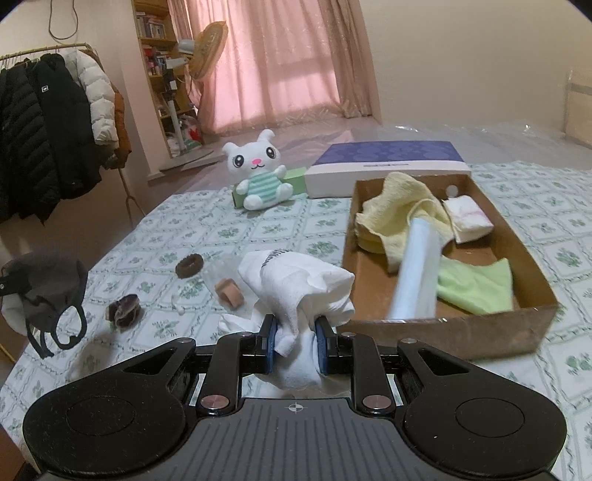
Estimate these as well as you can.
camera to the cardboard box at (455,329) distance pls
I need it in inches. Around 7.7 inches.
checking depth order, the point at (380,109) or the point at (336,19) nearer the camera? The point at (380,109) is nearer.
Report the depth value at the point at (170,108). I need it in inches. Roughly 58.2 inches.
Let me know the depth of the point at (306,158). I need it in inches. Somewhere near 35.4 inches.
Give an estimate of the distance between the point at (228,218) and the cardboard box at (455,329). I need it in inches. That's roughly 20.7 inches.
